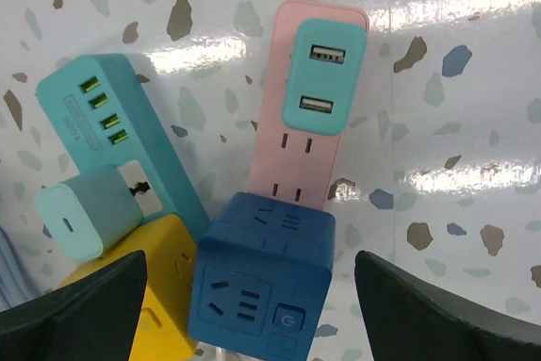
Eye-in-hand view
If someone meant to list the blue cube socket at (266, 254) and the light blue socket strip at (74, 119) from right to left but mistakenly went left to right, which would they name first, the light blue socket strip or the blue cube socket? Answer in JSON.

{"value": "the light blue socket strip"}

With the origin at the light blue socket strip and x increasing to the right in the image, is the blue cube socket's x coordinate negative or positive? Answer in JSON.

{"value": "positive"}

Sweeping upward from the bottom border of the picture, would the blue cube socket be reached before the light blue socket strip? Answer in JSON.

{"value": "yes"}

